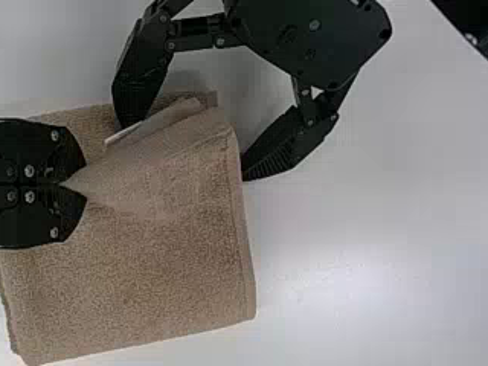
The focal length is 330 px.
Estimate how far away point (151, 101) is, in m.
0.23
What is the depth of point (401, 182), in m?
0.32
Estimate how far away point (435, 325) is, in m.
0.38
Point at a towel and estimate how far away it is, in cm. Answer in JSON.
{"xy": [138, 267], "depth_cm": 24.6}
